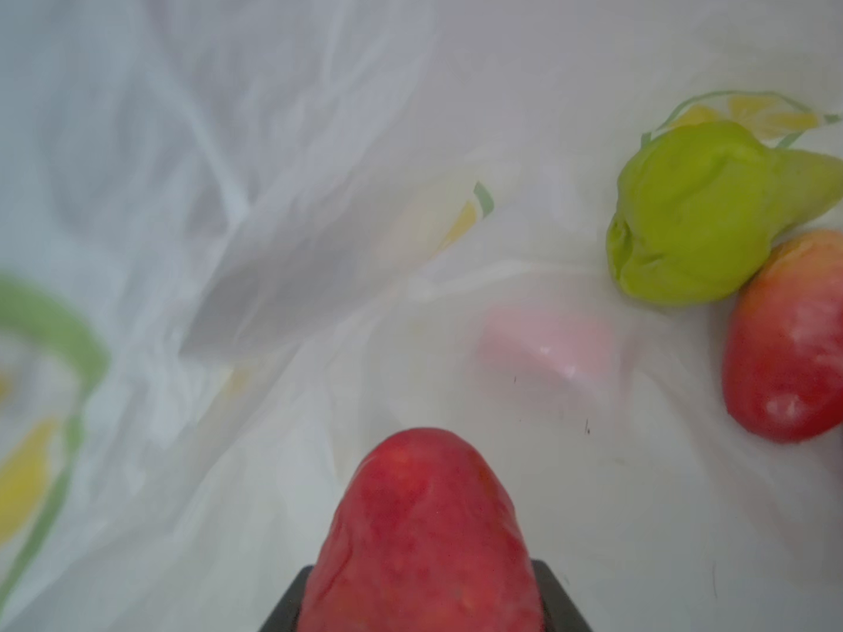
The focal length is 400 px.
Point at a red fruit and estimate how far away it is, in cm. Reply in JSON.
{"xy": [417, 515], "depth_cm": 7.7}
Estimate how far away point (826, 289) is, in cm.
13.8
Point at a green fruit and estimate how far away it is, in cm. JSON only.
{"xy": [691, 217], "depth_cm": 14.7}
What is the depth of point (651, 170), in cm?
15.6
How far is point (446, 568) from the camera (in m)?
0.071
